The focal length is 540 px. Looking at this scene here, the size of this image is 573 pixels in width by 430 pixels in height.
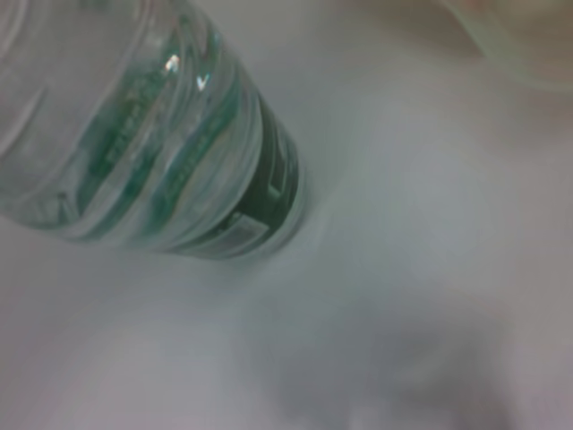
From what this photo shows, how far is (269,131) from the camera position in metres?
0.15

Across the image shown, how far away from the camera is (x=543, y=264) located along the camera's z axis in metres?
0.20

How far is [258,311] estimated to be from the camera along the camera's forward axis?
0.701 feet

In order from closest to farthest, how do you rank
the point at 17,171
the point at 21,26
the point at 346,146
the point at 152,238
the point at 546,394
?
the point at 21,26
the point at 17,171
the point at 152,238
the point at 546,394
the point at 346,146

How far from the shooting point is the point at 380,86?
0.714 ft

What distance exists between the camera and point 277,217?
0.18 metres

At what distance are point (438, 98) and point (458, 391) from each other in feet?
0.36

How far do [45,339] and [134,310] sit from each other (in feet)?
0.13

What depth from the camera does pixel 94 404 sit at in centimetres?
22.0

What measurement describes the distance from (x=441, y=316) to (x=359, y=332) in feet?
0.10

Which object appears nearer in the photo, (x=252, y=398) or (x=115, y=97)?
(x=115, y=97)

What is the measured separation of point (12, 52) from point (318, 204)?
150 mm

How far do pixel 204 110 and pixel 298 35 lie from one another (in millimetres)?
132

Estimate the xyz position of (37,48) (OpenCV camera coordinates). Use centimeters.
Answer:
(-3.6, -2.4, 7.8)

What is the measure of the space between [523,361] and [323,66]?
0.14m

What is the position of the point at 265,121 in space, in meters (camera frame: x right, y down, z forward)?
(-0.007, -0.025, 0.143)

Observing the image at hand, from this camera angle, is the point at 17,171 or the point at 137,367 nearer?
the point at 17,171

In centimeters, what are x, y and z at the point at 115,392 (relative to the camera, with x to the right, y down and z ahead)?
(-7.1, 7.1, 21.9)

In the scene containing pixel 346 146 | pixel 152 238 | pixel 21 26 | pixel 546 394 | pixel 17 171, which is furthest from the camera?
pixel 346 146

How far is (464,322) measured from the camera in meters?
0.20

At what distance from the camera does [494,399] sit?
0.19 meters

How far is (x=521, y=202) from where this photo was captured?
20.2 cm

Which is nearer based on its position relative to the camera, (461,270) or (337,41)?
(461,270)
